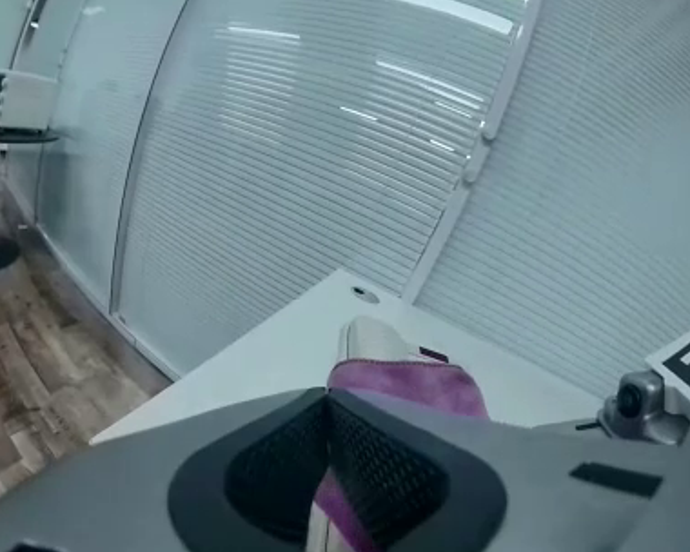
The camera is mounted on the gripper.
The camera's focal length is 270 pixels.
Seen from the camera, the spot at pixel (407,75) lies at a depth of 55.7 centimeters.
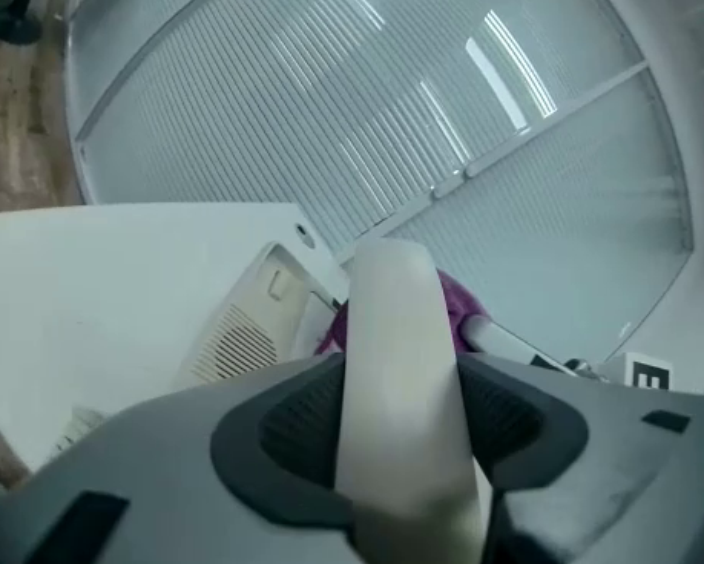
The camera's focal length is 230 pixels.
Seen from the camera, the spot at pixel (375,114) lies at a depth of 51.1 centimeters.
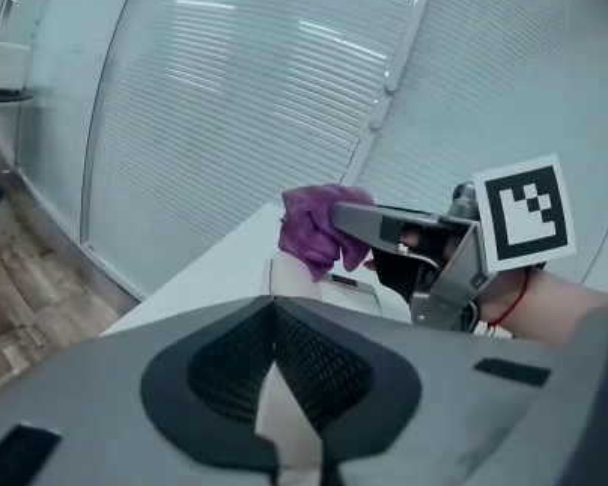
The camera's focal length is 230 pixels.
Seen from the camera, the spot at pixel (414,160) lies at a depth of 58.6 centimeters.
